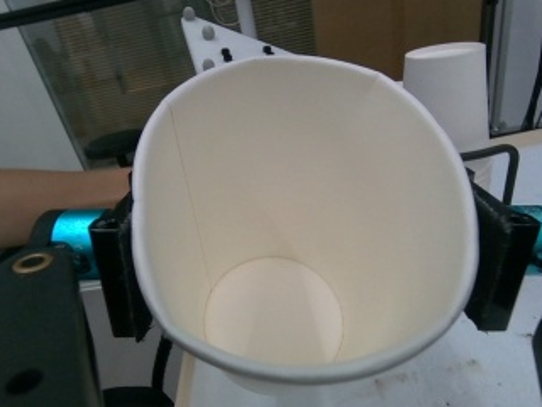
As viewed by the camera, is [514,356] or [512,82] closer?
[514,356]

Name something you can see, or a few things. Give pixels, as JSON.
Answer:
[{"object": "cup", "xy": [298, 211]}]

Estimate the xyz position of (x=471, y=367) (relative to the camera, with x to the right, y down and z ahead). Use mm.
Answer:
(140, 114, 256)

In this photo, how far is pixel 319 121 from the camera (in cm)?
11.4

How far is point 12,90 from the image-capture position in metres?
1.987

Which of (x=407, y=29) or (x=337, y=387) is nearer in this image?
(x=337, y=387)

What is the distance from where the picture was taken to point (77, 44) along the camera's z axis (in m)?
1.911

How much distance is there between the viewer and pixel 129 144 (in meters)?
1.963

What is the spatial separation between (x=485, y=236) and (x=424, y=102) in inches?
8.33

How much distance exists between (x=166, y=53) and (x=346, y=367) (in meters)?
2.213

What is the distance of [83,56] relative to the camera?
6.413 feet

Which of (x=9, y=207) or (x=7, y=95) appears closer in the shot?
(x=9, y=207)

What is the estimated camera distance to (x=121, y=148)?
76.88 inches

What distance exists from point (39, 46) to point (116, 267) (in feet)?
7.604

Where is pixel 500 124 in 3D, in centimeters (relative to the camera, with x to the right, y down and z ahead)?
(121.4, -41.7, 194.6)

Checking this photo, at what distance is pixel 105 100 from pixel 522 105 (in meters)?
2.265

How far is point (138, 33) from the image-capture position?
1.920 meters

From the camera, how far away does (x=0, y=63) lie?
6.266 feet
